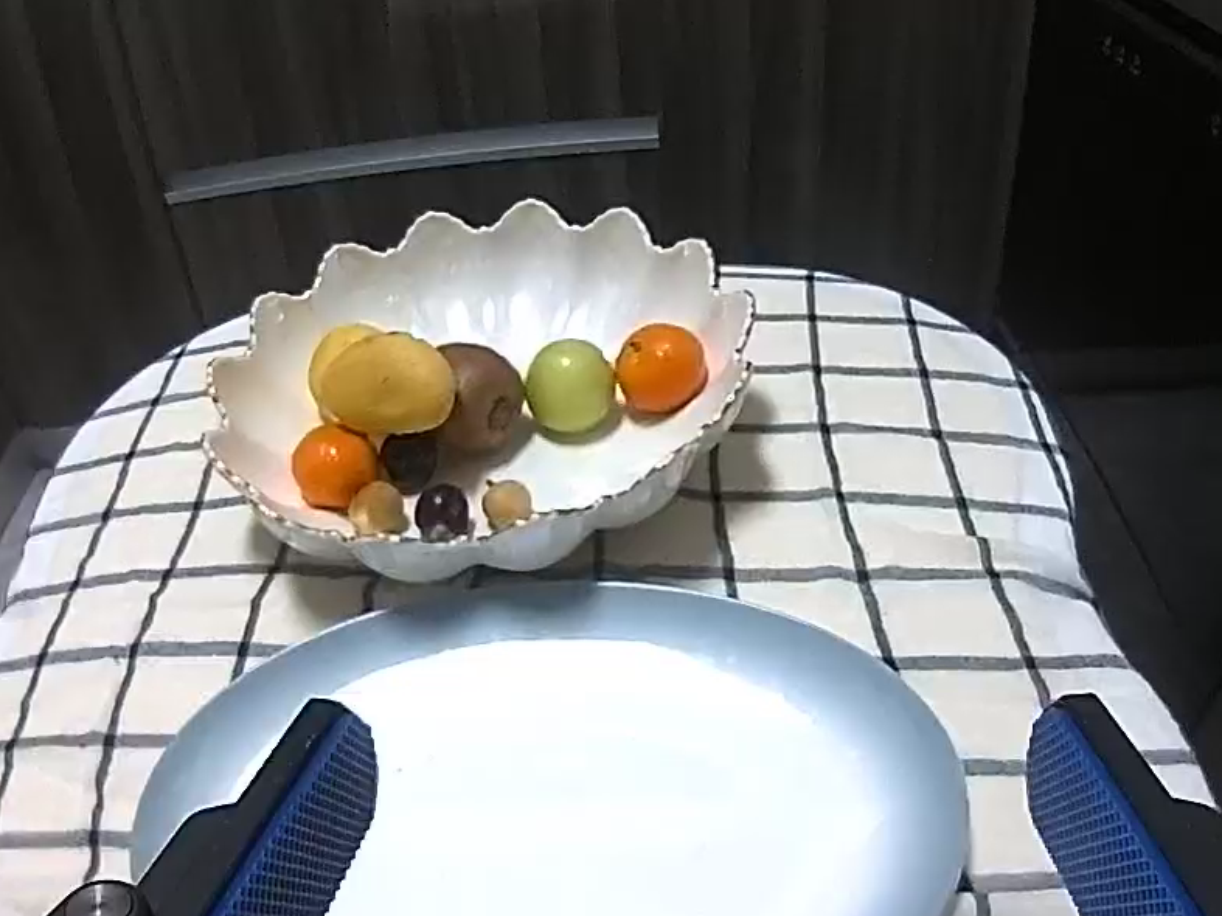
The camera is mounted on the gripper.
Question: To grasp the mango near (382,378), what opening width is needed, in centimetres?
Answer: 5.3cm

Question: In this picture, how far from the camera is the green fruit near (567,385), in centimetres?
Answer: 49.0cm

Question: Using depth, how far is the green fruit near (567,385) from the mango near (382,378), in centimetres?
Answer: 9.7cm

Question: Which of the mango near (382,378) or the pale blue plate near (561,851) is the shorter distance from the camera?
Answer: the pale blue plate

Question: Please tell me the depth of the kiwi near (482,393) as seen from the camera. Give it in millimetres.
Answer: 474mm

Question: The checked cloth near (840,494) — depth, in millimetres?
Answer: 482mm

